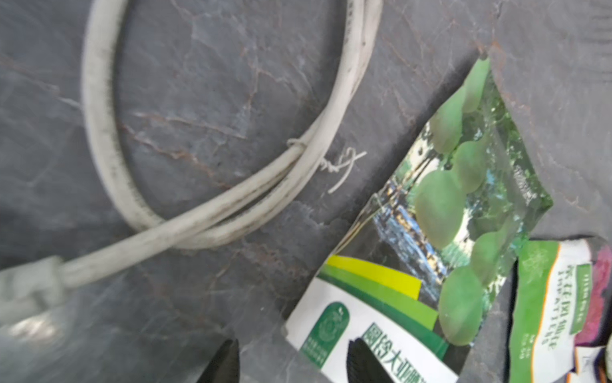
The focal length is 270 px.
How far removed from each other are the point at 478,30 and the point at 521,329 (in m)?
0.187

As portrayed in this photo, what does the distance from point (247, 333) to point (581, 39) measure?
30.8cm

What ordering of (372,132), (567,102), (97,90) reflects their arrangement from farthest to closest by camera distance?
(567,102), (372,132), (97,90)

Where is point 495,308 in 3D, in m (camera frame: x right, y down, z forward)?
(0.124, 0.072, 0.183)

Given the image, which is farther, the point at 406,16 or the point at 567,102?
the point at 567,102

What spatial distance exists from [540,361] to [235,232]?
260 mm

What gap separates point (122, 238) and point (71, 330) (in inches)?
1.14

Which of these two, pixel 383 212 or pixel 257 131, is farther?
pixel 383 212

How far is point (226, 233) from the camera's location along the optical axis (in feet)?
0.277

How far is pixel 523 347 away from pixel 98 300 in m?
0.260

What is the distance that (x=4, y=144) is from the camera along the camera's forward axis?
66 millimetres

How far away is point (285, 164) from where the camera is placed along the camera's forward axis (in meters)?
0.095

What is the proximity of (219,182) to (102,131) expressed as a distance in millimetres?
36

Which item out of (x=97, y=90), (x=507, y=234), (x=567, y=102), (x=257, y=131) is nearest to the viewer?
(x=97, y=90)

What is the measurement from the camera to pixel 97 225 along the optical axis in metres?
0.077

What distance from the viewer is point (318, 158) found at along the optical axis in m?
0.095

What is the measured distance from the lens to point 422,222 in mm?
139

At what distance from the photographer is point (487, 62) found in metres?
0.159

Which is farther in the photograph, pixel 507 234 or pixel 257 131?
pixel 507 234

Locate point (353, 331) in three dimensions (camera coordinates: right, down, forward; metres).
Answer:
(0.021, 0.058, 0.120)

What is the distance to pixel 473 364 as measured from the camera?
0.571 feet

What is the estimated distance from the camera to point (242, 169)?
96 mm

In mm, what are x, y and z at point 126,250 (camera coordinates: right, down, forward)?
(-47, 14, 68)
